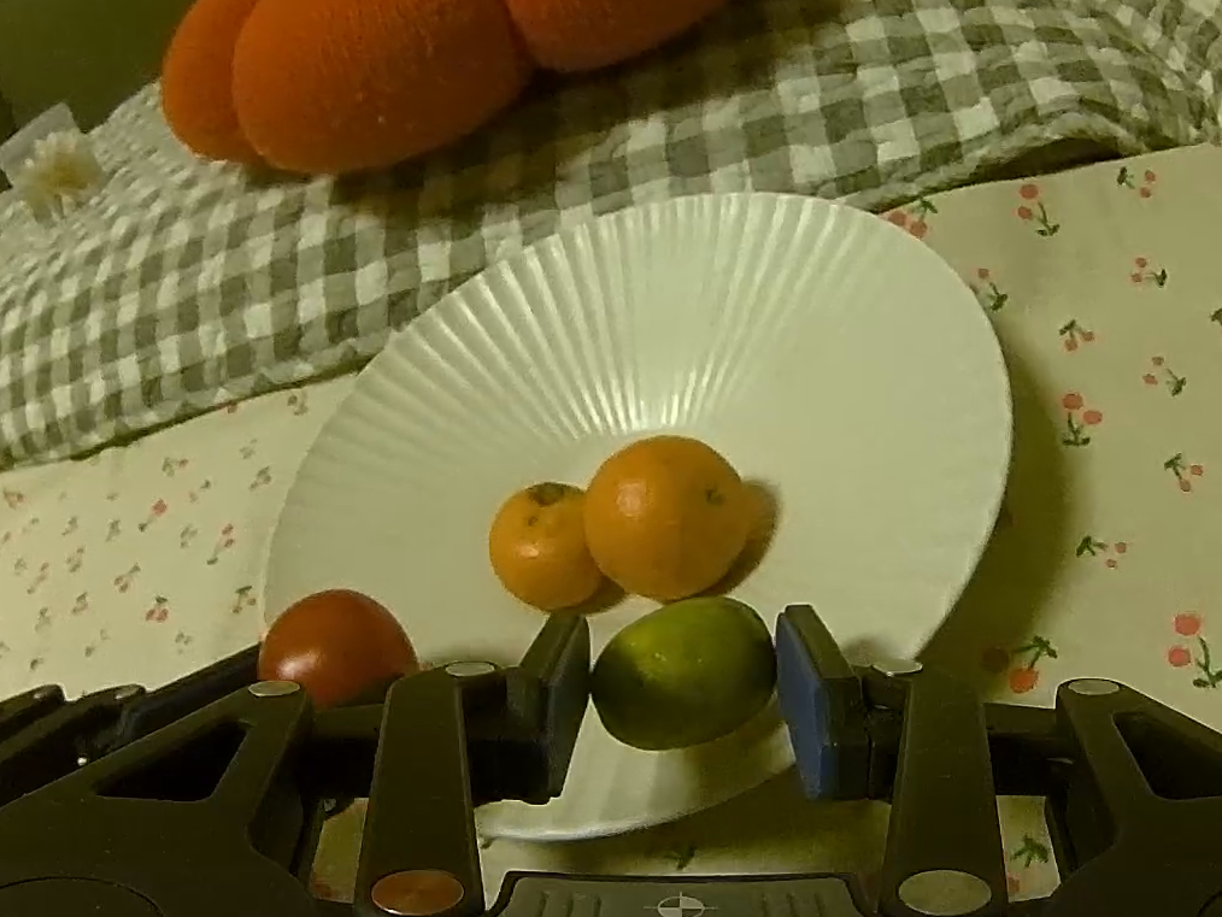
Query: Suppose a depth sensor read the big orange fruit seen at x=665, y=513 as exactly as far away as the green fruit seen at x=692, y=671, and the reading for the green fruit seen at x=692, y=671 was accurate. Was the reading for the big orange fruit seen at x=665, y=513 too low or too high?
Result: too low
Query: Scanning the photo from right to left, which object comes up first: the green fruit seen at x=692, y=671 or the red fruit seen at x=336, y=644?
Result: the green fruit
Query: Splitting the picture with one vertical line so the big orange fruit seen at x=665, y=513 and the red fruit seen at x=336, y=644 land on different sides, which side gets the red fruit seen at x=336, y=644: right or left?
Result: left
